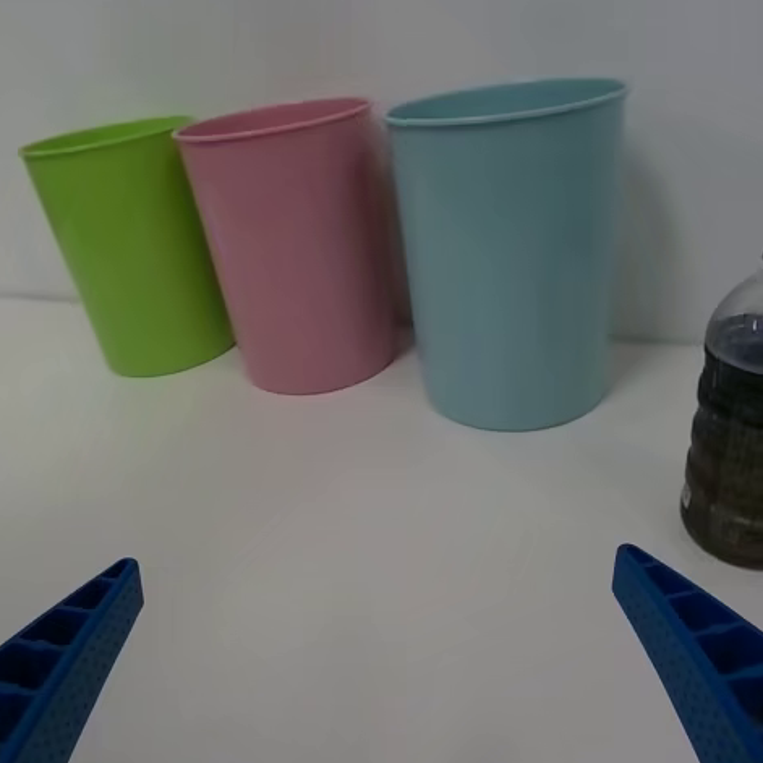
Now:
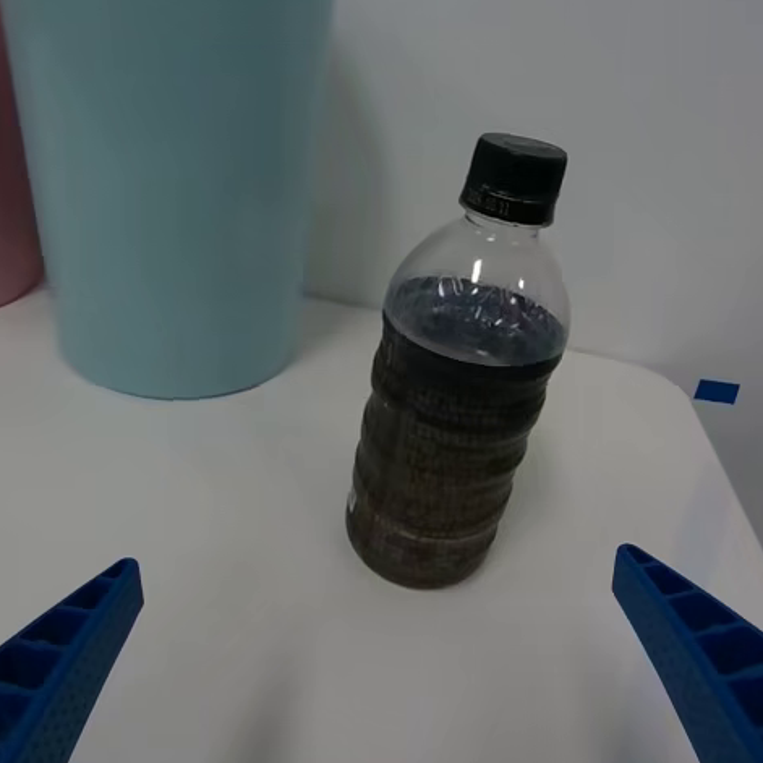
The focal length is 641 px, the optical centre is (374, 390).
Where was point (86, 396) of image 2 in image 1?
[455, 432]
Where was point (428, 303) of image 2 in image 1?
[745, 336]
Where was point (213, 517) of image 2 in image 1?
[570, 515]
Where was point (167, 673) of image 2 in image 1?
[562, 618]
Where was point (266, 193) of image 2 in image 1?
[585, 265]
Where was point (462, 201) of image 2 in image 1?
out of view
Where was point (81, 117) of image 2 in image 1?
[455, 236]
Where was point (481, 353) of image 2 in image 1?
out of view
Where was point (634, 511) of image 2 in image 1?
out of view
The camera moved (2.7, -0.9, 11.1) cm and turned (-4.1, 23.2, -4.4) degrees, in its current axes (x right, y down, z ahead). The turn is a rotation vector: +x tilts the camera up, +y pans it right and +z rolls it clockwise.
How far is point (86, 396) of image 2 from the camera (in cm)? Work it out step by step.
Same point in image 1: (455, 432)
Lens distortion: small
Without the rotation = (455, 432) rotated by (4.1, -23.2, 4.4) degrees = (189, 382)
Shift in x = 189 - 86 = 103 px
Pixels from centre = 189 - 374 = -185 px
Depth = (focal length * move right - pixels from centre * move ahead) / shift = (641 * 2.7 - (-185) * 11.1) / 103 = (1730.7 - (-2053.5)) / 103 = 3784.2 / 103 = 36.7 cm
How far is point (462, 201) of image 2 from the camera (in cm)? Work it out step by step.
Same point in image 1: out of view, so can't triangulate
Depth: about 21.8 cm
